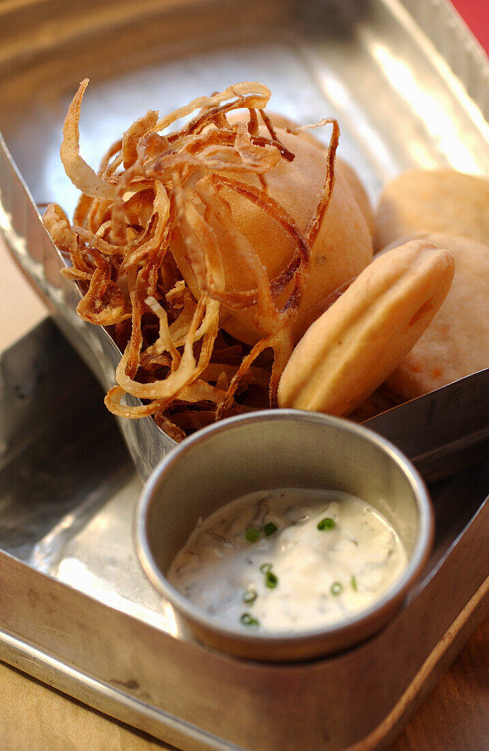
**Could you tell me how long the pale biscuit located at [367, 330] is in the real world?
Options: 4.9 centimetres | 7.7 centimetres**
4.9 centimetres

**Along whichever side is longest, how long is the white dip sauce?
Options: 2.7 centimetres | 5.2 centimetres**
5.2 centimetres

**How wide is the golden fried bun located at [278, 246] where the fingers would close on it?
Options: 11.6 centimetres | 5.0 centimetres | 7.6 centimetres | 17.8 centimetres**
5.0 centimetres

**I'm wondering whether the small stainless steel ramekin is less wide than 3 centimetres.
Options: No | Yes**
No

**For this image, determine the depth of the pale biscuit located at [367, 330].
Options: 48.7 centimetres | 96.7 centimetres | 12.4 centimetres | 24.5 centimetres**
24.5 centimetres

